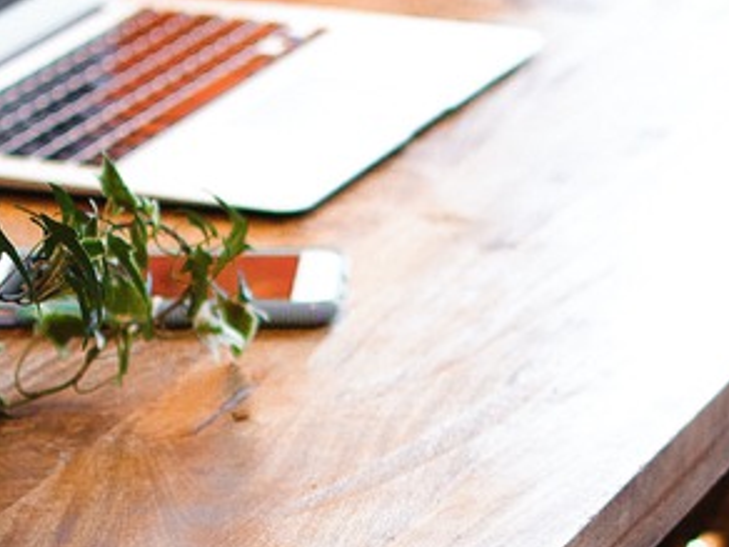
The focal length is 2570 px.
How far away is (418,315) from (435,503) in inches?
7.9

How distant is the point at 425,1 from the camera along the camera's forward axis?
5.62 feet

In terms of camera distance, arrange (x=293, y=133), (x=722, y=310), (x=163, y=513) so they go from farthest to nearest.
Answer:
(x=293, y=133), (x=722, y=310), (x=163, y=513)

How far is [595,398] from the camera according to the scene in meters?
1.13

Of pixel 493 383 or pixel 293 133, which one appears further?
pixel 293 133

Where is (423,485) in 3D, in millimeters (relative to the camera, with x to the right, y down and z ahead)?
(24, 86, 1047)

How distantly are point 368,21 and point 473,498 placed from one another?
2.14 ft

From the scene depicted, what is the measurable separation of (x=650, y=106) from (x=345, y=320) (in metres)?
0.35

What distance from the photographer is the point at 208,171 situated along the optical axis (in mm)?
1380

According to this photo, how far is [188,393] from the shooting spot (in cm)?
115

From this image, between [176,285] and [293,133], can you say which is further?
[293,133]

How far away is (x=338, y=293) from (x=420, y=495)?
0.66ft

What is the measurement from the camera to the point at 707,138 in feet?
4.73

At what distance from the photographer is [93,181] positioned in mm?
1371

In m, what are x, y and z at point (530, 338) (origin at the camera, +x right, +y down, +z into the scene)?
(0.08, 0.03, 1.19)

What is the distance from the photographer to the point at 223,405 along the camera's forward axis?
113 cm

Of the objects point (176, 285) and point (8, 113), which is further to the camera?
point (8, 113)

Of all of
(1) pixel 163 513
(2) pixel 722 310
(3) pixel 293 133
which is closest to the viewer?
(1) pixel 163 513

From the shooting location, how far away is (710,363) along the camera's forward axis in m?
1.16

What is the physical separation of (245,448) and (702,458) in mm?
205

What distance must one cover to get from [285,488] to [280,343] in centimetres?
16

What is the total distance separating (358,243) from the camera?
51.6 inches

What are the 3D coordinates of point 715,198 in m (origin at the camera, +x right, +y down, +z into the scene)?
(0.18, -0.04, 1.36)
